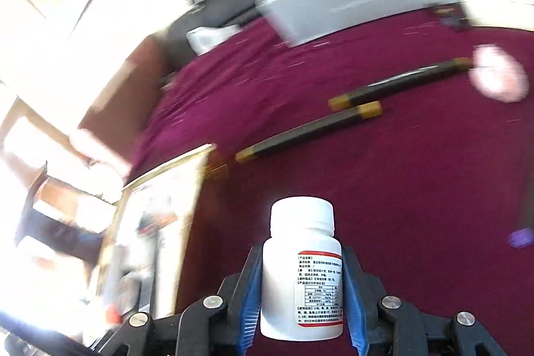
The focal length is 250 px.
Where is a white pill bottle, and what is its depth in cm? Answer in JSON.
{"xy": [303, 261], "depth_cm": 9.5}
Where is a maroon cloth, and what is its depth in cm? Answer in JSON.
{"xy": [423, 185], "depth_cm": 17.6}
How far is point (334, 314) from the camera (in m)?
0.093
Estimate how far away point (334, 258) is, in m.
0.100
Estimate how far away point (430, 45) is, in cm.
23.7
